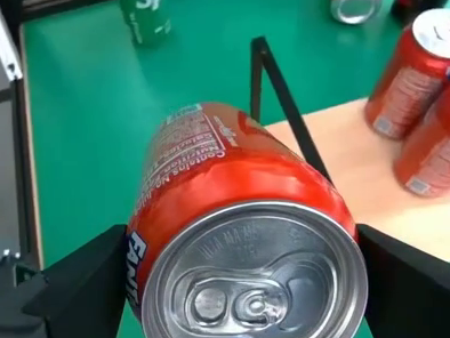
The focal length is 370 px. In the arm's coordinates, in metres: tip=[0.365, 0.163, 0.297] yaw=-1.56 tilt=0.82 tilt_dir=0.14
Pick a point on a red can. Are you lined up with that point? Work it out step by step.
Red can: pixel (242, 252)
Where the gripper would land if lowered straight down: (247, 245)
Offset right in the image ≈ 0.000 m
Offset up in the image ≈ -0.008 m
Image right, in the arm's axes = (cos(yaw), sin(yaw)) = (cos(-1.56), sin(-1.56)) = (0.011, -1.000)
Image up, in the arm's axes = (-sin(yaw), cos(yaw)) = (1.000, 0.011)
Move = offset right × image right + offset up × image up = 0.000 × (0.011, -1.000) + (-0.008) × (1.000, 0.011) = (-0.008, 0.000) m
Target = tip + move = (0.365, 0.163) + (-0.008, 0.000) = (0.357, 0.163) m
Distance to move = √((-0.008)² + 0.000²) = 0.008 m
Lined up (within 0.02 m)? 0.008 < 0.02, so yes
